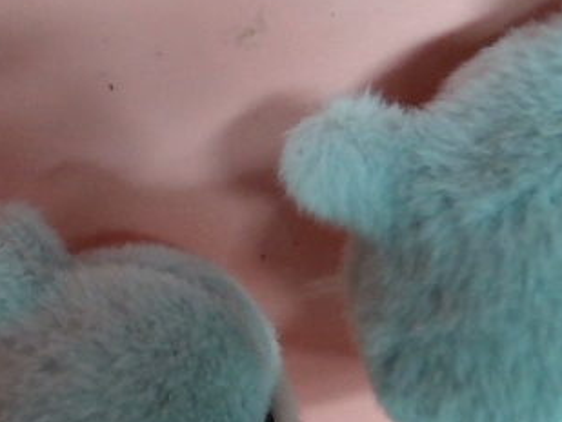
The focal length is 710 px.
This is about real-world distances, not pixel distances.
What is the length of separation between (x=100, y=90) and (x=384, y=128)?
6.2 cm

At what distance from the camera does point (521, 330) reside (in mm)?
111

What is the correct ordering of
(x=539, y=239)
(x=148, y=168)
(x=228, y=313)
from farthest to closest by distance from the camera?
(x=148, y=168), (x=228, y=313), (x=539, y=239)

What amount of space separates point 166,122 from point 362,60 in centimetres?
4.4

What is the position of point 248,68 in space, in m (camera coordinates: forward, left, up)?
(0.149, 0.007, 0.030)

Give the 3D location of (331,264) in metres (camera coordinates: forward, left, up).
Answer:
(0.177, -0.012, -0.013)

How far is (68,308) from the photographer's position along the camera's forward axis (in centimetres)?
12.8

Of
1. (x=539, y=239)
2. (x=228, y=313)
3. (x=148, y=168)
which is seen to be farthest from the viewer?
(x=148, y=168)

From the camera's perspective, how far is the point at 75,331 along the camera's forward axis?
0.12 metres

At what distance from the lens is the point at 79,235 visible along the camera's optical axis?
0.530 feet

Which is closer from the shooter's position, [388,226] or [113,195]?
[388,226]

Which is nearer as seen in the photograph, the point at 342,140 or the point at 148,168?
the point at 342,140

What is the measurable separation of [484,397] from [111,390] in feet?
0.20

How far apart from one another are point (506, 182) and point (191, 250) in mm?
78

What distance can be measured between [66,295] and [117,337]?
0.58 inches

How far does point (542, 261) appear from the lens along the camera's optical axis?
0.368 ft

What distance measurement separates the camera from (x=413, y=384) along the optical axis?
0.391 ft

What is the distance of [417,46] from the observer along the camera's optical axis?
15.4 centimetres

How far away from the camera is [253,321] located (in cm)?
13.7

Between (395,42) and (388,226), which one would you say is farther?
(395,42)

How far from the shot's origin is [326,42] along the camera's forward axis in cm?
15.0

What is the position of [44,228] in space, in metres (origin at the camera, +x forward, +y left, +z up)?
(0.147, 0.051, -0.004)

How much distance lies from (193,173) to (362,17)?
50 mm
